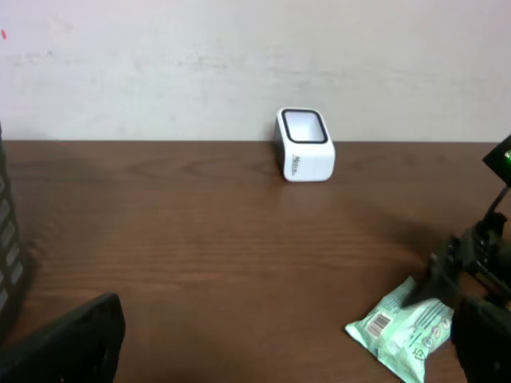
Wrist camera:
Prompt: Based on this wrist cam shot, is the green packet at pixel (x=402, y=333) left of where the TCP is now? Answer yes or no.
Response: No

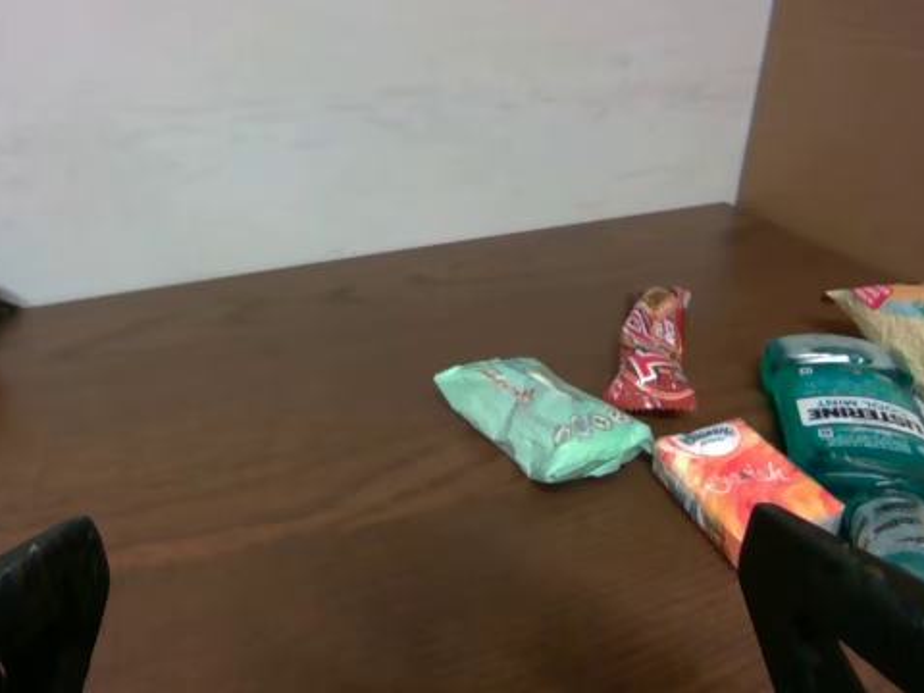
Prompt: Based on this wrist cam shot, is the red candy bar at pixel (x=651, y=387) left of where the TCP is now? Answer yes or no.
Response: No

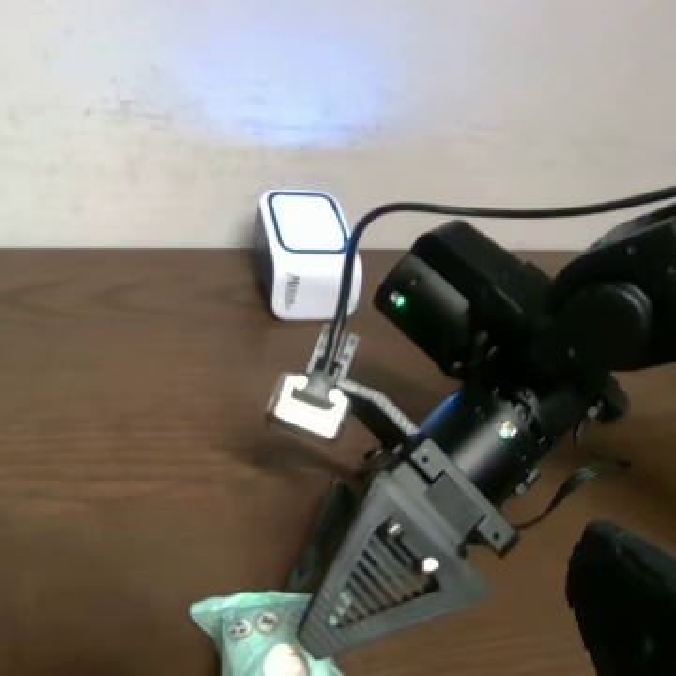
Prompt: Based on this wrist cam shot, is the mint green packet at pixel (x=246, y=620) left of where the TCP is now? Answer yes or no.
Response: Yes

